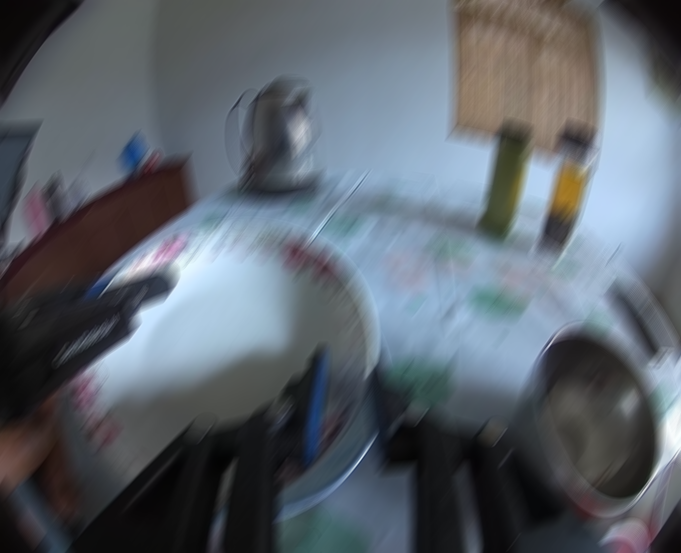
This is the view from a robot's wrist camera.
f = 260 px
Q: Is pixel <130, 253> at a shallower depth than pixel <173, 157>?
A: Yes
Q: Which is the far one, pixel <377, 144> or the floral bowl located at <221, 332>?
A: That would be pixel <377, 144>.
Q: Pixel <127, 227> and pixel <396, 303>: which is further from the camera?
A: My answer is pixel <127, 227>.
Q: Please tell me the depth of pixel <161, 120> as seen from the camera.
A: The camera is 158cm from pixel <161, 120>.
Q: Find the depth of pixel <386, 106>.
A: It's roughly 132cm from the lens.
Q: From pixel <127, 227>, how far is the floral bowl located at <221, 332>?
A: The distance is about 202cm.
